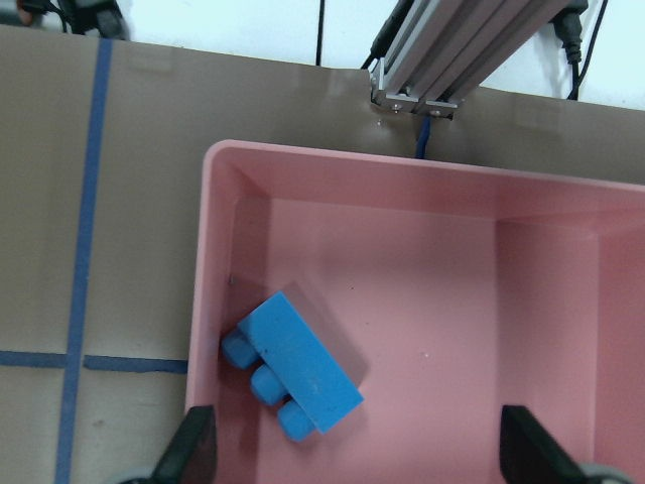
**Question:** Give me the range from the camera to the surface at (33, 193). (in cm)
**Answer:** It's about 33.5 cm away.

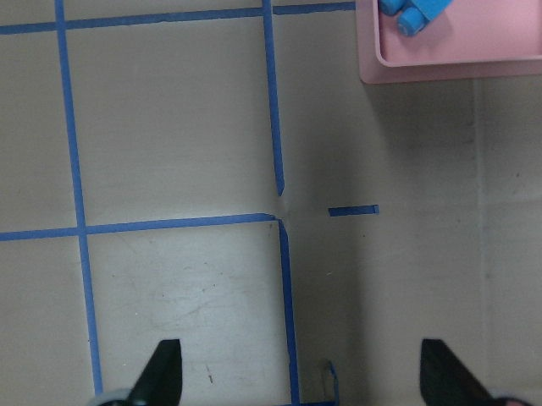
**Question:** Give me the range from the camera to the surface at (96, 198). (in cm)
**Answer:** It's about 46.7 cm away.

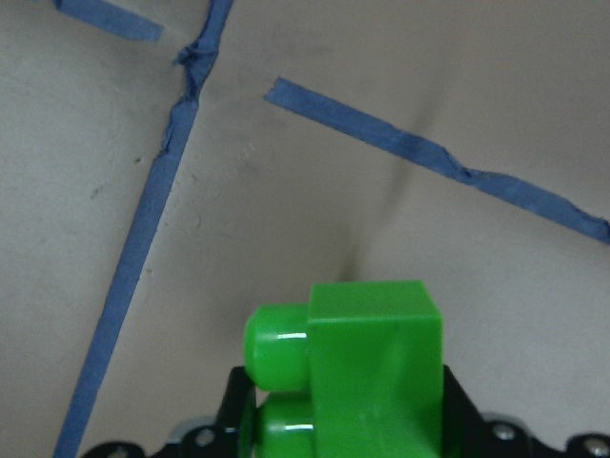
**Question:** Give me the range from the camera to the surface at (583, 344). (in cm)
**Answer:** It's about 19.0 cm away.

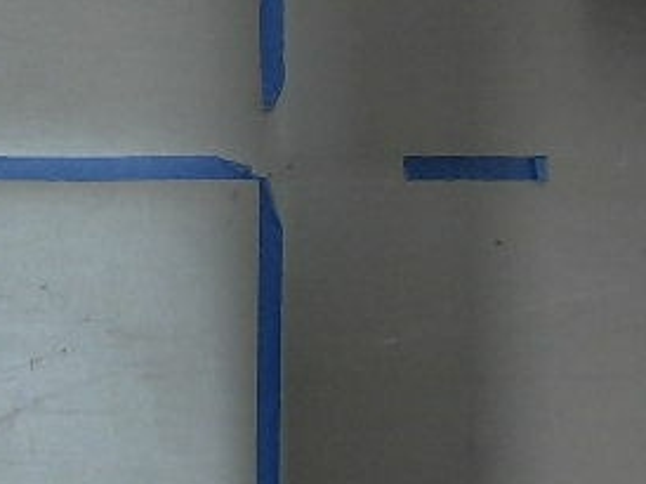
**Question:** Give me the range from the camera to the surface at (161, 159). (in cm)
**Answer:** It's about 45.4 cm away.

